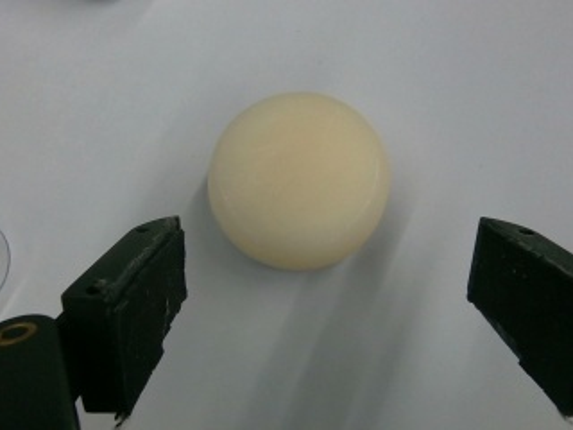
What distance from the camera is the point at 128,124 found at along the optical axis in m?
0.188

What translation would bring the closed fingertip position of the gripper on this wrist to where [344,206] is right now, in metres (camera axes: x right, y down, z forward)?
(0.008, -0.010, 0.018)

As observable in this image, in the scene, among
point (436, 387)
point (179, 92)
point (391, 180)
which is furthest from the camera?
point (179, 92)

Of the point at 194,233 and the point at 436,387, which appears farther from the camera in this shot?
the point at 194,233

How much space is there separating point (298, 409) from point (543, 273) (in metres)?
0.108

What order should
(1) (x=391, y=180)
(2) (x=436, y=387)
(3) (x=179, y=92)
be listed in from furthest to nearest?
(3) (x=179, y=92), (1) (x=391, y=180), (2) (x=436, y=387)

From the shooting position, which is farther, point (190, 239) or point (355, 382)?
point (190, 239)

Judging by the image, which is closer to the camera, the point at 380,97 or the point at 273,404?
the point at 273,404

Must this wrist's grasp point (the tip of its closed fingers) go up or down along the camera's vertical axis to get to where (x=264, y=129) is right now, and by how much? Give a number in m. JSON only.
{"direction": "up", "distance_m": 0.038}

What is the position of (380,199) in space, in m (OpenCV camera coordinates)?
(0.033, -0.005, 0.135)

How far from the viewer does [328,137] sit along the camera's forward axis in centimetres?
13.5

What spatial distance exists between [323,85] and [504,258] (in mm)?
127

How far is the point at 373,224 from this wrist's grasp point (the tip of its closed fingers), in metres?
0.028

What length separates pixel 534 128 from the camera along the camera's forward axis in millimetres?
169

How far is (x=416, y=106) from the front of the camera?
6.97 inches

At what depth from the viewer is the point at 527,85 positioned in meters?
0.175

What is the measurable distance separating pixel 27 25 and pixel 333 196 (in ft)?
0.653

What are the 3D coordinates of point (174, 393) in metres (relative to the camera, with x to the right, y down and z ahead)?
(-0.044, 0.070, 0.153)

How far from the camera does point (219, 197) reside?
0.138 metres

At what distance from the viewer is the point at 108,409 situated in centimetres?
6.8

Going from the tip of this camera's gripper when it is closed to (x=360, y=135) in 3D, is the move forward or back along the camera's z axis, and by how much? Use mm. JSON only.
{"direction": "forward", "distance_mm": 23}

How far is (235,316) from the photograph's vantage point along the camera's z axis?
0.522 feet

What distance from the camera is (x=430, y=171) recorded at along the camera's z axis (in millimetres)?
168

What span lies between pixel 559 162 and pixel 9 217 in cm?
24.7

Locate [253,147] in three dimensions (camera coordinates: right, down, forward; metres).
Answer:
(-0.012, -0.024, 0.137)

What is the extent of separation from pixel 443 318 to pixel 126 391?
123 mm

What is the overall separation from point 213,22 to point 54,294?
15.1cm
